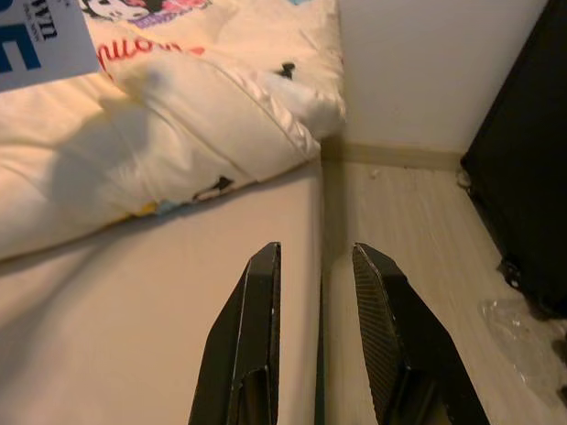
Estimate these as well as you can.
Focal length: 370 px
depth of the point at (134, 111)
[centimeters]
32.4 cm, roughly.
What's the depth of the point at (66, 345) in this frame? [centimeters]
Estimated at 27.2 cm.
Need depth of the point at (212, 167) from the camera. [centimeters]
That's 35.5 cm.
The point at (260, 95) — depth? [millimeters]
The depth is 359 mm.
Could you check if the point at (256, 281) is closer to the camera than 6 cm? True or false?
false
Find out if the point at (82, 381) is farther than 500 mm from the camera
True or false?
false
